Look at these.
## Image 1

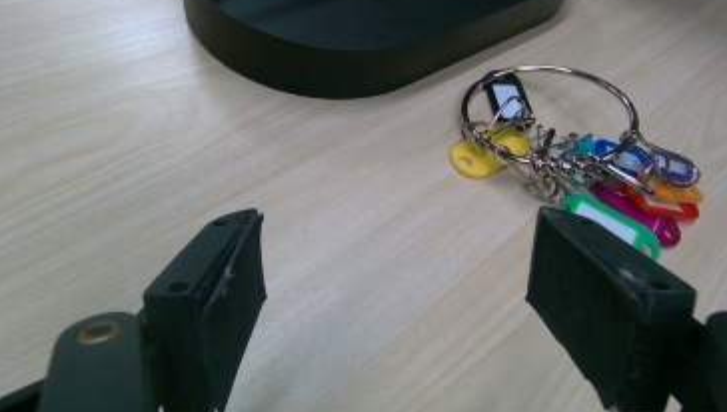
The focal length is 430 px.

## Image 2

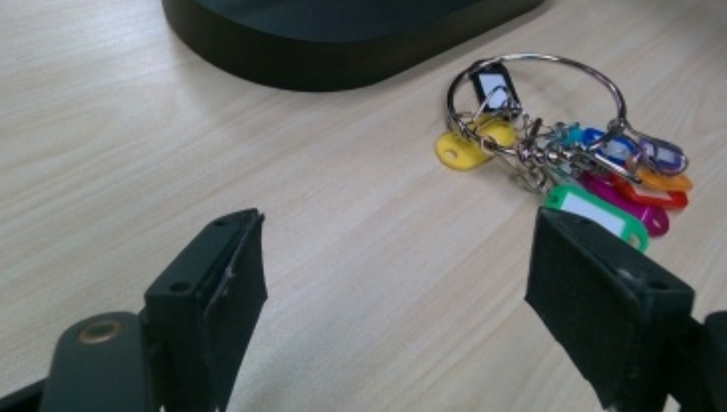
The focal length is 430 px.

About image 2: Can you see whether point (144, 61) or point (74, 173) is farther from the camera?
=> Point (144, 61).
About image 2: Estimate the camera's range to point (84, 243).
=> 0.15 m.
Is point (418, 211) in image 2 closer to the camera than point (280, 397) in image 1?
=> No.
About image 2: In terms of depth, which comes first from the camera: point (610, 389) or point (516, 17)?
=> Point (610, 389).
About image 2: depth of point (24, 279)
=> 0.14 m.
